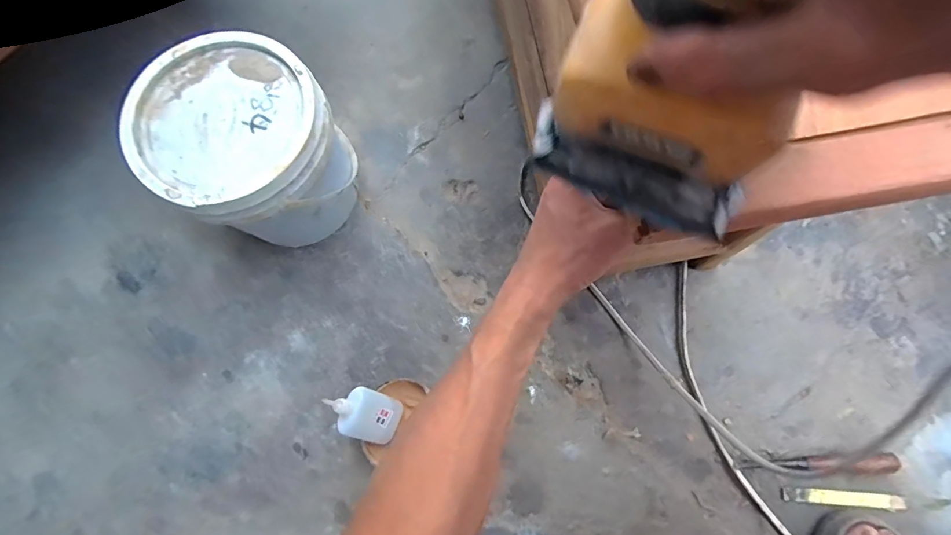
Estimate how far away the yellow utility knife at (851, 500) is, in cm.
48.8
